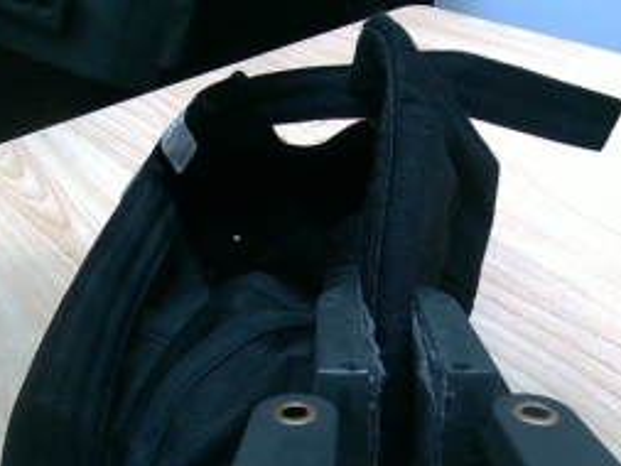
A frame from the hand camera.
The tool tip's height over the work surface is 98mm.
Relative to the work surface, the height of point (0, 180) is 0mm.
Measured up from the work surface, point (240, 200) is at 65mm.
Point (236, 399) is 40mm above the work surface.
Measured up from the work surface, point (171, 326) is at 36mm.
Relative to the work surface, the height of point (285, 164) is 78mm.
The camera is 180mm above the work surface.
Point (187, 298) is 40mm above the work surface.
